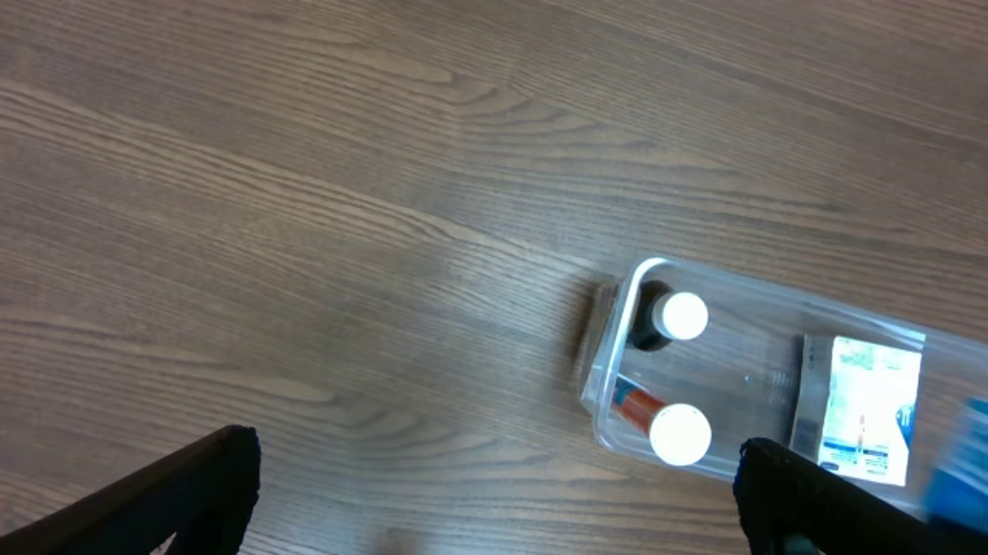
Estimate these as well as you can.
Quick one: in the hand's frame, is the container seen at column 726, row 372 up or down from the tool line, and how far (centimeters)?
19.0 cm down

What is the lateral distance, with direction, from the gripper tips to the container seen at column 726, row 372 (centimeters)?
19.7 cm to the right

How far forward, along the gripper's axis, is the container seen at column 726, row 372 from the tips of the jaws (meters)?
0.281 m

